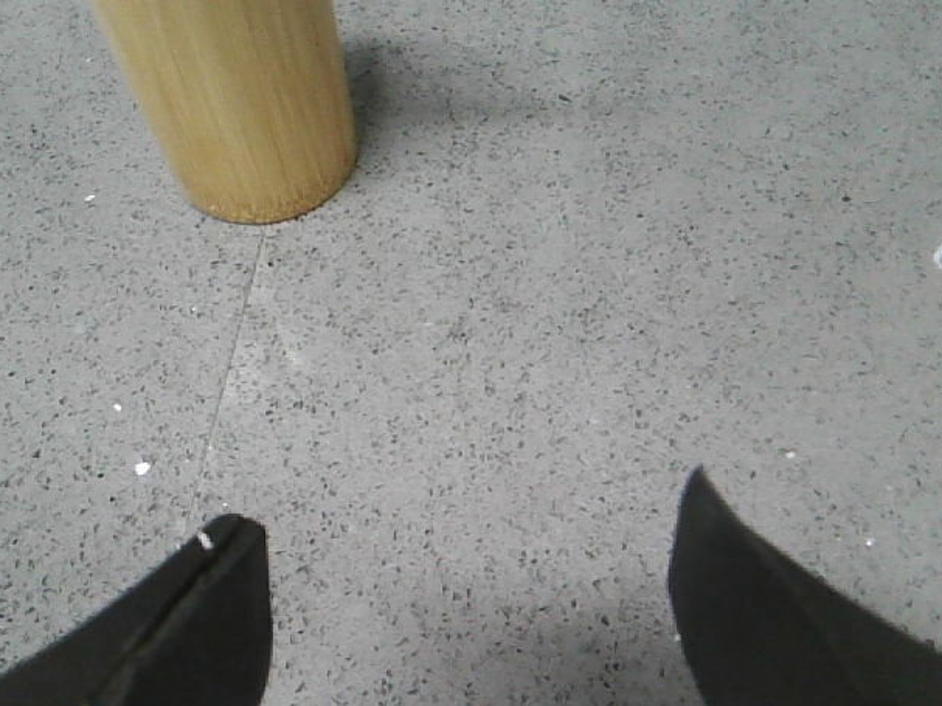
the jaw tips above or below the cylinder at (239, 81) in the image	below
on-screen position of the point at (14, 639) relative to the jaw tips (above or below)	below
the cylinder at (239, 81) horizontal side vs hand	left
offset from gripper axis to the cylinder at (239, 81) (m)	0.075 left, 0.066 up
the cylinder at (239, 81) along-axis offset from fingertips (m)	0.176
